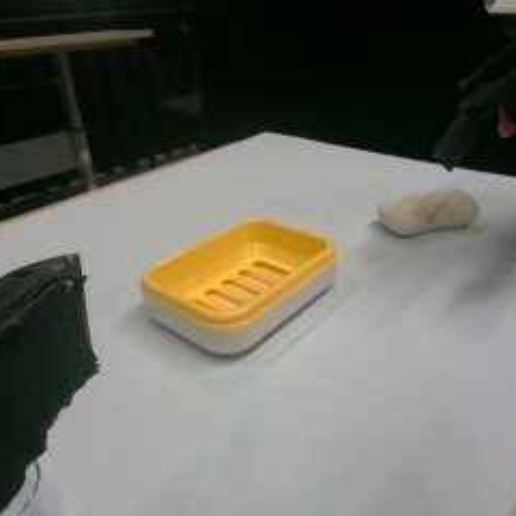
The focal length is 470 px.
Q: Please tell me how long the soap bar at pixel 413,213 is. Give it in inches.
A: 4 inches.
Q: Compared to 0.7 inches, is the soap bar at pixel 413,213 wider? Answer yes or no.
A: Yes.
